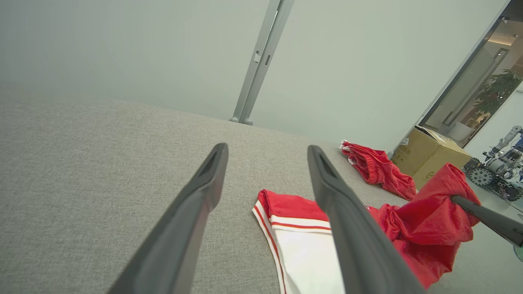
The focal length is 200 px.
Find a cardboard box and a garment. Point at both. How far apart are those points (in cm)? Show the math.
Cardboard box: at (431, 150), depth ≈ 88.7 cm
Garment: at (369, 160), depth ≈ 39.8 cm
Gap in the image plane ≈ 55.5 cm
Depth gap = 88.7 - 39.8 = 48.9 cm
Total distance = sqrt(gap in the image plane^2 + depth gap^2) = sqrt(55.5^2 + 48.9^2) = 74.0 cm
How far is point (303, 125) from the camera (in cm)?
82.0
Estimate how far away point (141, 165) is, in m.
0.236
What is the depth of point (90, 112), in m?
0.284
